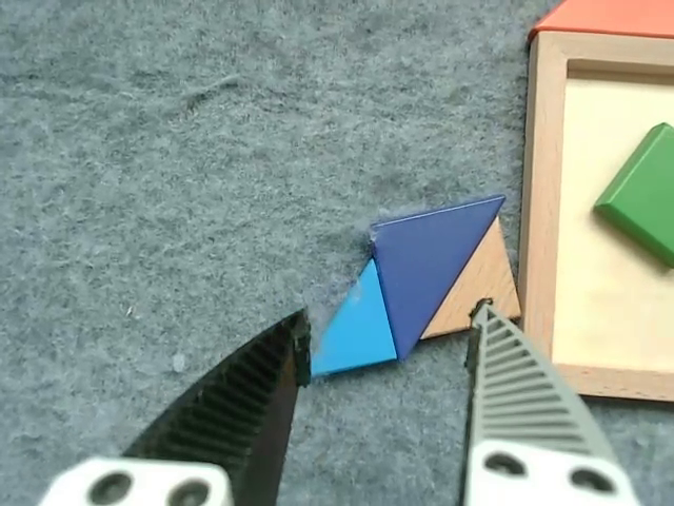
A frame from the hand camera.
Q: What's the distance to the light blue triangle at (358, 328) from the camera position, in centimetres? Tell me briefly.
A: In camera coordinates, the light blue triangle at (358, 328) has a depth of 15.8 cm.
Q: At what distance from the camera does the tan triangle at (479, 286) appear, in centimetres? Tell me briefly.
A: The z-distance from the camera to the tan triangle at (479, 286) is 15.8 cm.
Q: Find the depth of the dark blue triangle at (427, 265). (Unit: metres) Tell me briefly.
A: From the viewpoint of this photo, the dark blue triangle at (427, 265) is 0.158 m away.
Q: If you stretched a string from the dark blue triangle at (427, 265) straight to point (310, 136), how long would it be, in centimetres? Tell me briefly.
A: Straight-line distance, the dark blue triangle at (427, 265) to point (310, 136): 6.2 cm.
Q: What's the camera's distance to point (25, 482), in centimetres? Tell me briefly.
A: Point (25, 482) is at a depth of 16.7 cm.
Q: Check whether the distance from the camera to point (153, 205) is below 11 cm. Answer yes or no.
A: No
